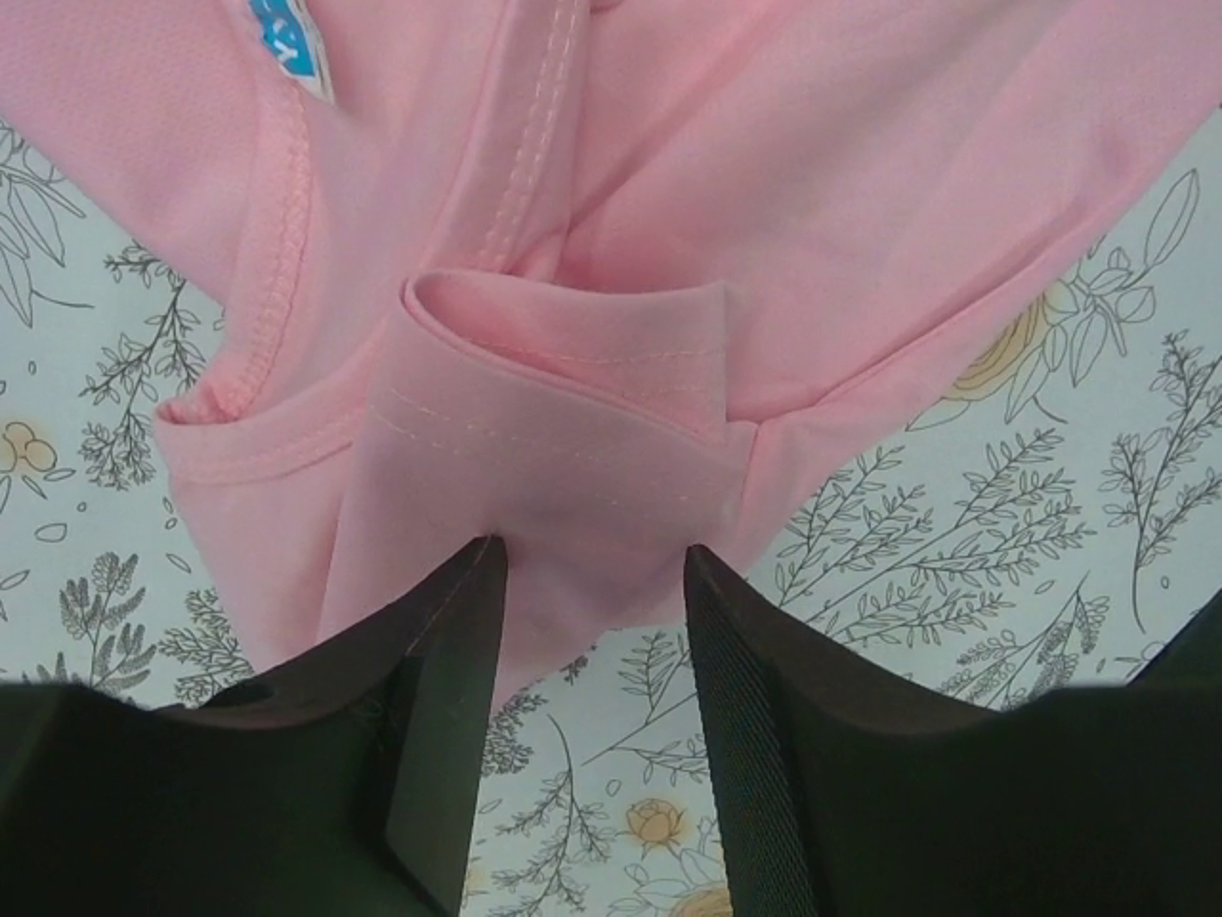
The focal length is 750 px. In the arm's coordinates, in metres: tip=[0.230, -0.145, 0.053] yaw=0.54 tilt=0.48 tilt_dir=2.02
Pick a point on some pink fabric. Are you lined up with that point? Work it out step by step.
Pink fabric: at (600, 272)
Spot straight below the gripper: (587, 536)
Gap right in the image ≈ 0.003 m
Gap up in the image ≈ 0.052 m
Image right, in the arm's axes = (cos(yaw), sin(yaw)) = (cos(0.54), sin(0.54)) = (0.858, 0.514)
Image up, in the arm's axes = (-sin(yaw), cos(yaw)) = (-0.514, 0.858)
Move = gap right * image right + gap up * image up = 0.003 * (0.858, 0.514) + 0.052 * (-0.514, 0.858) = (-0.024, 0.046) m
Goal = tip + move = (0.230, -0.145) + (-0.024, 0.046) = (0.206, -0.099) m
Length of the move = sqrt((-0.024)^2 + 0.046^2) = 0.052 m
Lined up (within 0.02 m)? 0.052 >= 0.02, so no
